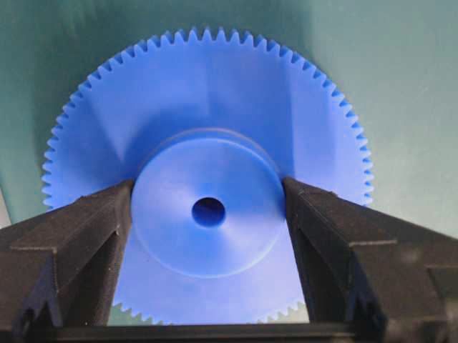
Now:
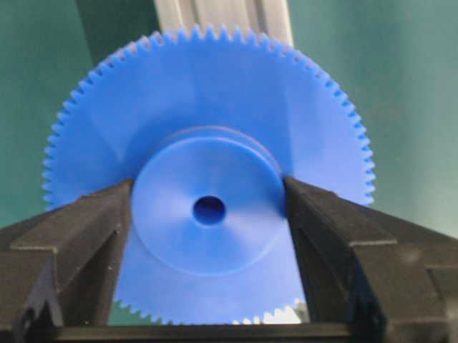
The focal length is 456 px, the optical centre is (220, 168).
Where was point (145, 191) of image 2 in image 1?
moved
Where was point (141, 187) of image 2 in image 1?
moved
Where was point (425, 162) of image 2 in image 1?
out of view
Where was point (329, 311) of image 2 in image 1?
on the gripper
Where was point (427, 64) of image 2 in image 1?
out of view
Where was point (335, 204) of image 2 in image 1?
on the gripper
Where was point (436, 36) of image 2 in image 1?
out of view
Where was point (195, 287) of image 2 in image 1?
out of view
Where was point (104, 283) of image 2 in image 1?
on the gripper
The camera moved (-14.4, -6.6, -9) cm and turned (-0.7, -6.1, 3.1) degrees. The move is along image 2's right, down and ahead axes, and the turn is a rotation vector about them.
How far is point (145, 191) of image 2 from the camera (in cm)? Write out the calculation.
Match in image 1: it moved, so can't triangulate
Depth ≈ 15.9 cm
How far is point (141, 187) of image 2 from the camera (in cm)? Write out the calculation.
Match in image 1: it moved, so can't triangulate
Depth ≈ 15.8 cm
